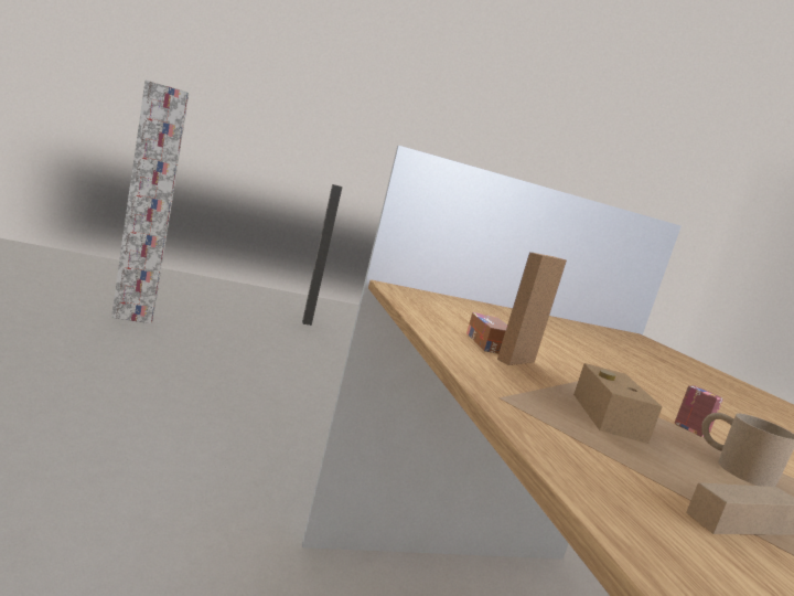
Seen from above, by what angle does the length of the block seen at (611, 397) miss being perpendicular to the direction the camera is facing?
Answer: 85 degrees
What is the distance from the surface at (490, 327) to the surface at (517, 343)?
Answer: 0.075 m
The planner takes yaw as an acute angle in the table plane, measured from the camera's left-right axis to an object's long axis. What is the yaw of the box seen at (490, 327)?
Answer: 80 degrees
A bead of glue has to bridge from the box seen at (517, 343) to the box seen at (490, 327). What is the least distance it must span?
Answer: 0.008 m
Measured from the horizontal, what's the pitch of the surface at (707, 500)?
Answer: 90 degrees
